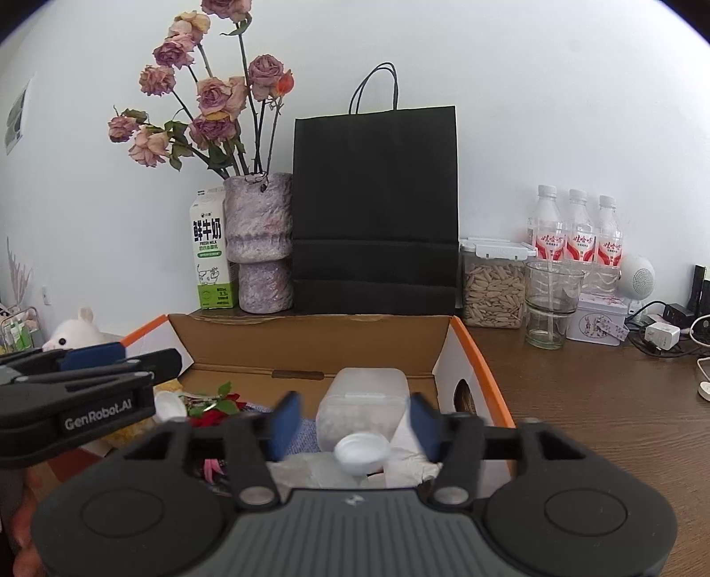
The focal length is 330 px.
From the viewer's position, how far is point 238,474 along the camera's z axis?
6.3 centimetres

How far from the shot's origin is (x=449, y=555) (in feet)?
0.13

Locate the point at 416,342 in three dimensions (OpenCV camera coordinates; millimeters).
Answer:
(61, 22, 326)

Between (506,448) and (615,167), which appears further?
(615,167)

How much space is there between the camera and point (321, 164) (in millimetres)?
462

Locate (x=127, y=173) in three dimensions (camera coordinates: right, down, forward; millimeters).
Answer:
(-624, -401, 676)

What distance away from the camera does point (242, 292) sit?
57.1cm

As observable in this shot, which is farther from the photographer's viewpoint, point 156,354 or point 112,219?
point 112,219

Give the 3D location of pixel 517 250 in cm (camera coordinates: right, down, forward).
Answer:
(22.8, -9.8, 42.0)

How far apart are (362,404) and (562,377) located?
0.26 m

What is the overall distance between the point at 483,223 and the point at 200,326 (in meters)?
0.47

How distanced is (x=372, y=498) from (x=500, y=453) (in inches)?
1.91

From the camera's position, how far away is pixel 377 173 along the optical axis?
17.50 inches

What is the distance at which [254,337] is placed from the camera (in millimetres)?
347

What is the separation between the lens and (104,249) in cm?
78.5

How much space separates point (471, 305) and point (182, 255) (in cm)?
65.0

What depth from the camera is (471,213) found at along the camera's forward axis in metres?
0.52

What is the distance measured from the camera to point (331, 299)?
51.6 cm

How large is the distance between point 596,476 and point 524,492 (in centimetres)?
1.9

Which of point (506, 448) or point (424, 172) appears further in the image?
point (424, 172)

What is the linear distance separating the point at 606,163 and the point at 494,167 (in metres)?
0.23

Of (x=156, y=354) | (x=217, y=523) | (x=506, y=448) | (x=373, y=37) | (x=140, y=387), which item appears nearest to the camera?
(x=217, y=523)

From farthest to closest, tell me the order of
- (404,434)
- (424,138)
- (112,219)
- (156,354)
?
(112,219)
(424,138)
(404,434)
(156,354)
